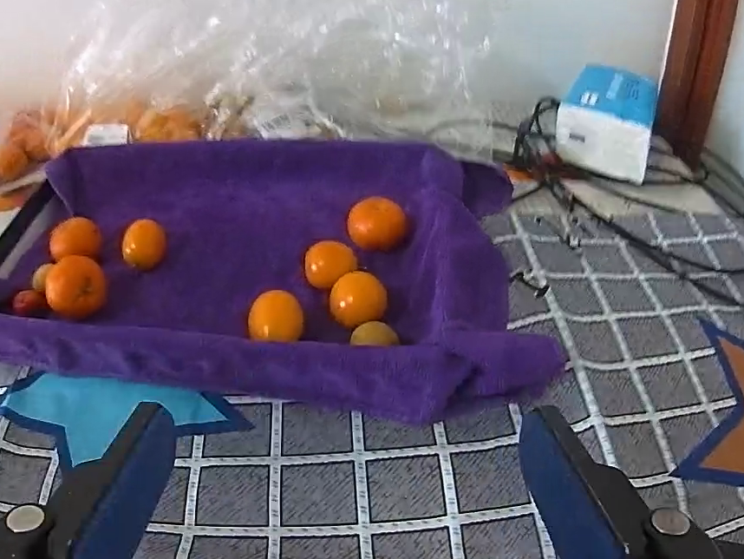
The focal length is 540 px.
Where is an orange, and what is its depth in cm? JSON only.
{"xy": [359, 295], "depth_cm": 30.5}
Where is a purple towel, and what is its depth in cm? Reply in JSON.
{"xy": [243, 209], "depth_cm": 40.7}
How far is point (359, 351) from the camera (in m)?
0.267
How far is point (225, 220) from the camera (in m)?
0.397
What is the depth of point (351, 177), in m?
0.419
